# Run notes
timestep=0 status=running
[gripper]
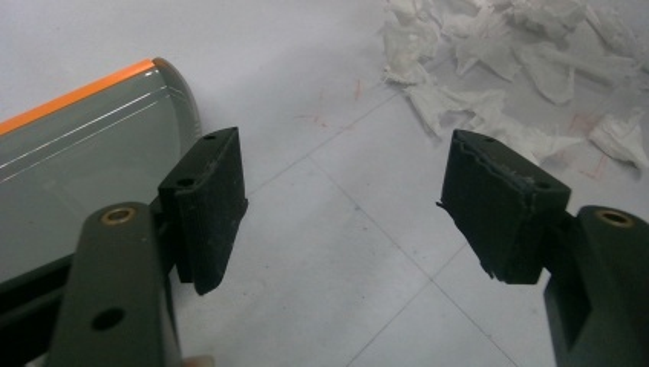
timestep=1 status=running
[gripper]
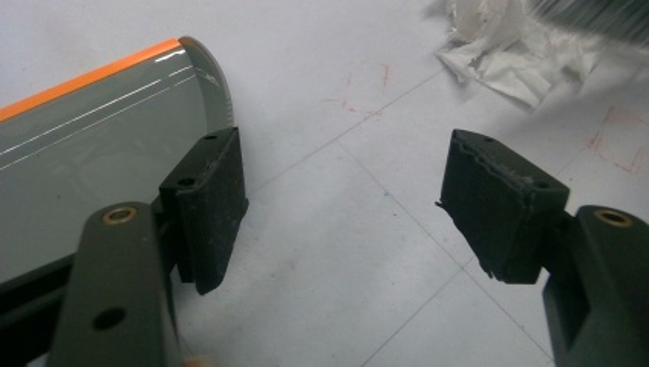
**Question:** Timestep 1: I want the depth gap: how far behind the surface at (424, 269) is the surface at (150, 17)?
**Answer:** That's about 77 millimetres.

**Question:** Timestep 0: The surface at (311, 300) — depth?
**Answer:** 149 millimetres, roughly.

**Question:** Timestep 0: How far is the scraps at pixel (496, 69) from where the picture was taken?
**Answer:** 224 millimetres from the camera.

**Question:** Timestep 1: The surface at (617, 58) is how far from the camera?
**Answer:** I'd say 219 millimetres.

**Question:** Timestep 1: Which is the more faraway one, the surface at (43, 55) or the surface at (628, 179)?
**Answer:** The more distant is the surface at (43, 55).

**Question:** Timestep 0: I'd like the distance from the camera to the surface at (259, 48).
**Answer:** About 231 millimetres.

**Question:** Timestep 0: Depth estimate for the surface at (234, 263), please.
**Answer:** Close to 156 millimetres.

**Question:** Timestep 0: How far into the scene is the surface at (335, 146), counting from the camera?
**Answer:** Estimated at 192 millimetres.

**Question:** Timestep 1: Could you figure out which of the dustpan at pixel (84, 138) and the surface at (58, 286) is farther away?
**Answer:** Probably the dustpan at pixel (84, 138).

